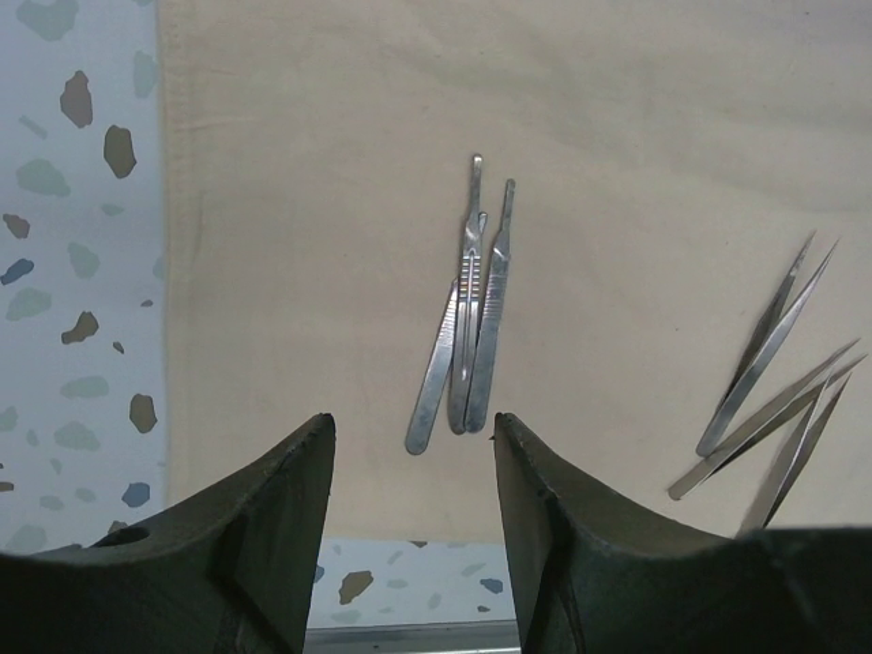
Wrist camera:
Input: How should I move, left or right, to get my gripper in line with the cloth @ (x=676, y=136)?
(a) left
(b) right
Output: b
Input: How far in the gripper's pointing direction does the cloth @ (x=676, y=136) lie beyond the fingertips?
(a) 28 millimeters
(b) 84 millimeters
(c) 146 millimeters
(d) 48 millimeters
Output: c
